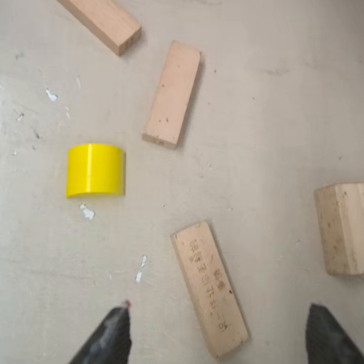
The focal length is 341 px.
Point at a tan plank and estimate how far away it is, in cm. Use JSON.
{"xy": [211, 290], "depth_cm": 21.7}
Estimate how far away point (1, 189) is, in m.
0.211
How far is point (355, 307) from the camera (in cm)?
25.8
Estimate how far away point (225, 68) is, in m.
0.283
